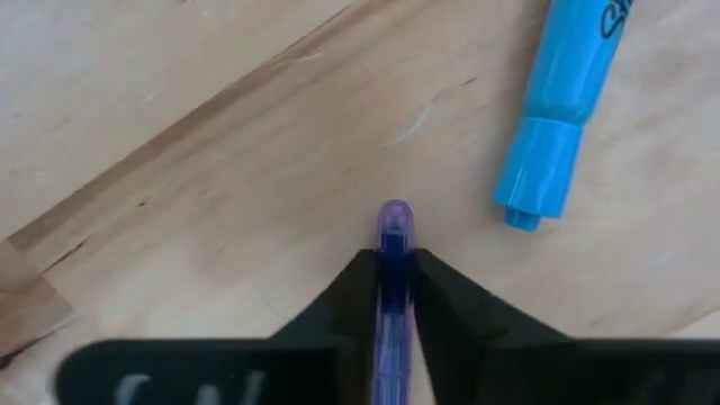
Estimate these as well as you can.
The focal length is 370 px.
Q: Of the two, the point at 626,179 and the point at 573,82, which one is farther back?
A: the point at 626,179
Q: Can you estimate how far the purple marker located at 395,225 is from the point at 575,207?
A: about 5.5 cm
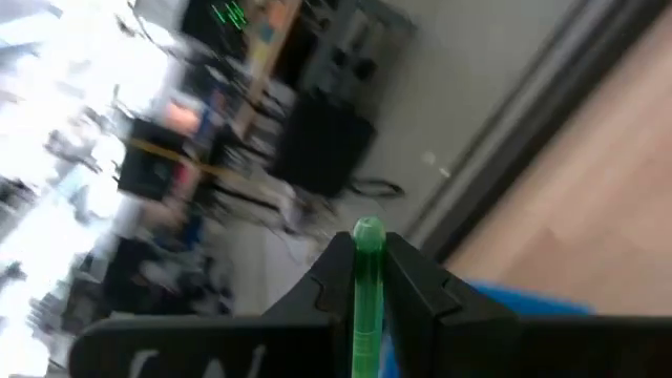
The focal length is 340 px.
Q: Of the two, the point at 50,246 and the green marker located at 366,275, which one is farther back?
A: the point at 50,246
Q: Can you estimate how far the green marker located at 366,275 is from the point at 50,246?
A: about 556.8 cm
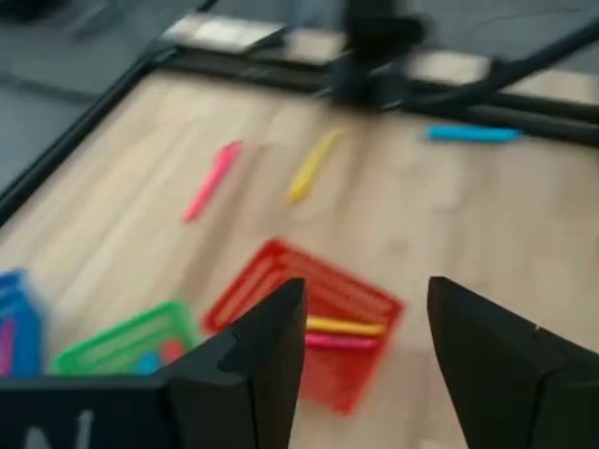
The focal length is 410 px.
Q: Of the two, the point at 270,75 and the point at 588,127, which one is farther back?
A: the point at 270,75
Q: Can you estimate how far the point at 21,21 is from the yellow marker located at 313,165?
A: about 292.2 cm
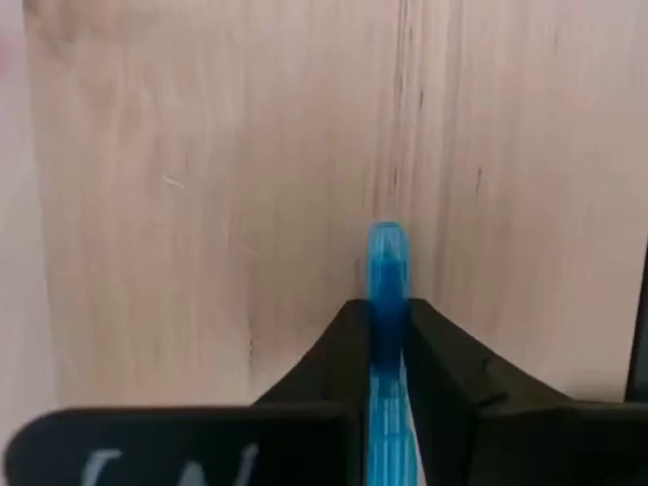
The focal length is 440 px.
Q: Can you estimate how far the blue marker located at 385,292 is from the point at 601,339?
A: about 5.0 cm
